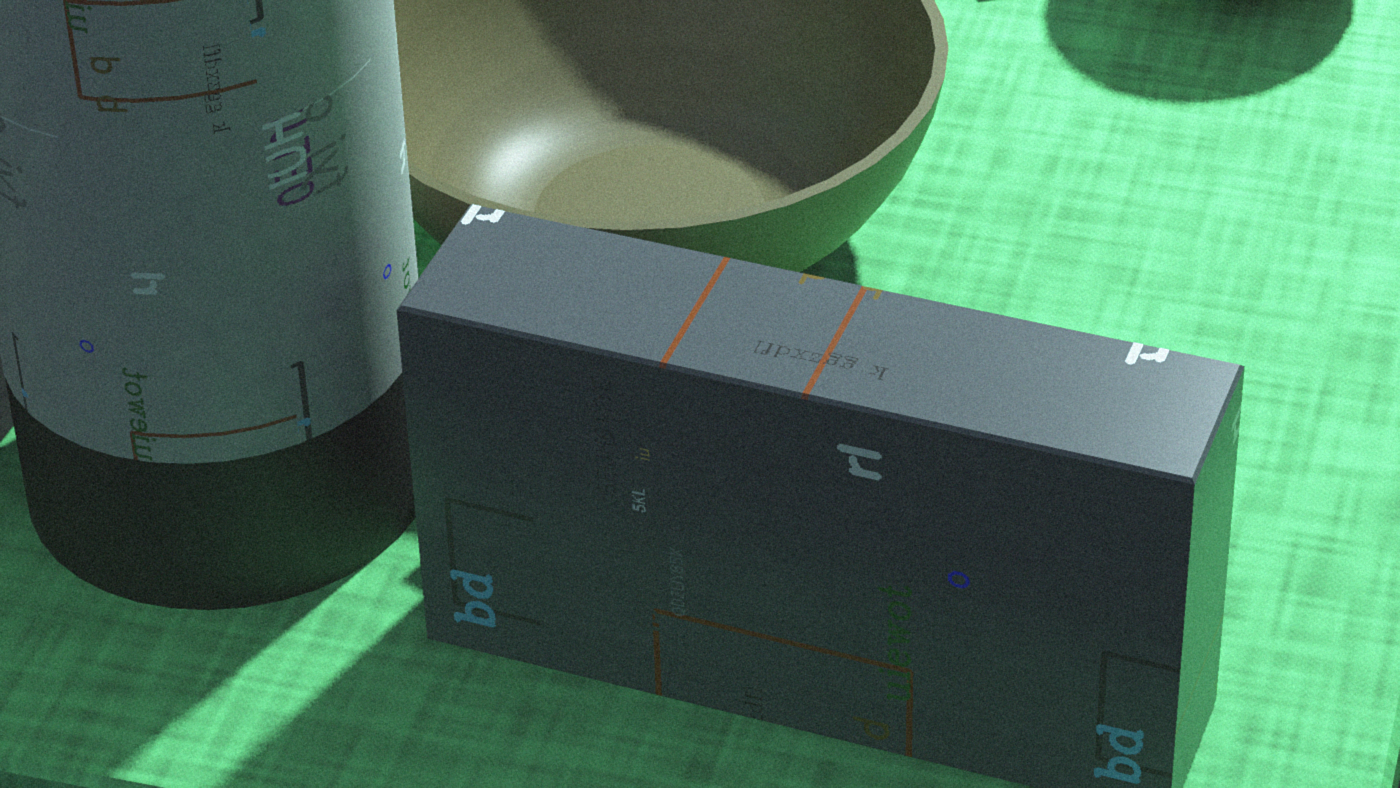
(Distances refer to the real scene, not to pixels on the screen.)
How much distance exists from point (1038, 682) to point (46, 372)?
208mm

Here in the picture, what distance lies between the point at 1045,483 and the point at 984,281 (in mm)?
181

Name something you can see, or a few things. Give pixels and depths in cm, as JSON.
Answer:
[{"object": "bowl", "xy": [669, 115], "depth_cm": 91.5}]

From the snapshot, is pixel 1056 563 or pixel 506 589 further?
pixel 506 589

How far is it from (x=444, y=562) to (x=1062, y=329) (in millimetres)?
137

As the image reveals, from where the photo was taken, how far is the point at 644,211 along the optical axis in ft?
2.913

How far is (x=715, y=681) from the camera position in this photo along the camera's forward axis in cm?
75.8

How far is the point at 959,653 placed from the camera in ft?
2.391

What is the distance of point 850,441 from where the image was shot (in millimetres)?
705

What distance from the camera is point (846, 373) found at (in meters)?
0.707

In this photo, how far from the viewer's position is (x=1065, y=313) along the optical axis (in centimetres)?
86.1

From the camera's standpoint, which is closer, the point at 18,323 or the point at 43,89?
the point at 43,89

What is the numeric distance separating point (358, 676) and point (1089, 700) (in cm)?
15.2

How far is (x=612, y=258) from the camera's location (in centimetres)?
73.6

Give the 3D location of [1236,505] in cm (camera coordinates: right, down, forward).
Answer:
(11.4, 2.4, 80.8)

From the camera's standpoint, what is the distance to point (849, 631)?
736 millimetres

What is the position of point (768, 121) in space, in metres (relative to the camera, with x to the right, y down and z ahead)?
(0.016, -0.065, 0.907)
